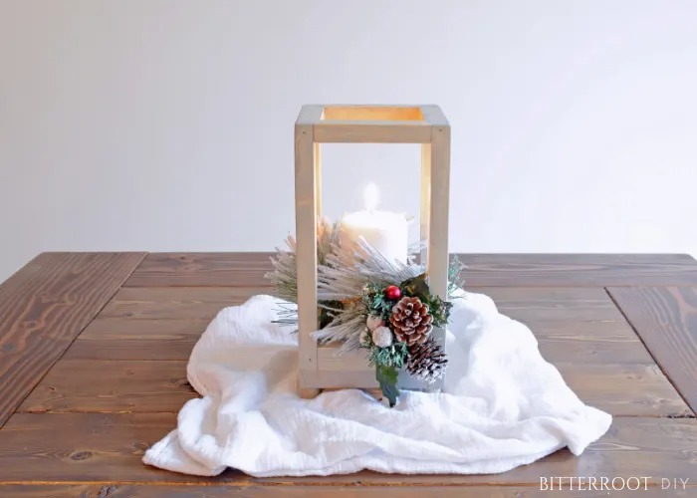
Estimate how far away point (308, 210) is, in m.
0.908
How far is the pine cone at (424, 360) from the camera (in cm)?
91.6
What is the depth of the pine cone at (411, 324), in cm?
90.1
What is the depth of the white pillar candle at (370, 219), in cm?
97.9
